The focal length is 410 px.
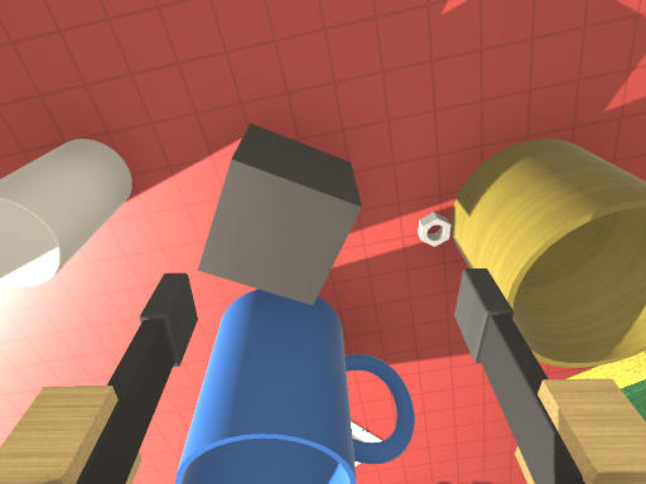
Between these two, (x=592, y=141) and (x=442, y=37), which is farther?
(x=592, y=141)

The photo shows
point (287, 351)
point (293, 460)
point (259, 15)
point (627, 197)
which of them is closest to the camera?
point (627, 197)

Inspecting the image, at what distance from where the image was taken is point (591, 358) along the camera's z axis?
19.0 cm

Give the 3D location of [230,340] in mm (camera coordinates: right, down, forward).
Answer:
(-52, 55, 226)

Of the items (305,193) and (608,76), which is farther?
(608,76)

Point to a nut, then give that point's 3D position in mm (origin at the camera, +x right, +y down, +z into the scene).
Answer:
(438,235), at (67, -4, 236)

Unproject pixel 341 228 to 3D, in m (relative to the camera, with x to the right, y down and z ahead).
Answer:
(0.008, -0.006, 0.174)

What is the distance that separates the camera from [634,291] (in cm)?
20.0

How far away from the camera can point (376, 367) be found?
0.826 ft

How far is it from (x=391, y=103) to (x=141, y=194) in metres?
0.143

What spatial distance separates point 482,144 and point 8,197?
0.212 meters

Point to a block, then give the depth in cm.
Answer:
[280, 216], 17.0 cm

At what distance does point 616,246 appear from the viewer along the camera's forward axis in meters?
0.217

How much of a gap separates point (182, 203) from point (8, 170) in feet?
0.297

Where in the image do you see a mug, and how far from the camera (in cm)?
(284, 397), 18.5 cm

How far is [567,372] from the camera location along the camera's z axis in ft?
0.996

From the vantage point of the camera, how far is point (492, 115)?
0.677 feet

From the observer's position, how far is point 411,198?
229mm

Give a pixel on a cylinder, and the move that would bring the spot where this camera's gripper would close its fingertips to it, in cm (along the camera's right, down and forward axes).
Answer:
(57, 208), offset (-10.5, -3.2, 1.3)

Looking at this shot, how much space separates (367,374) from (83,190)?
0.221 m

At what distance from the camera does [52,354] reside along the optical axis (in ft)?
0.927
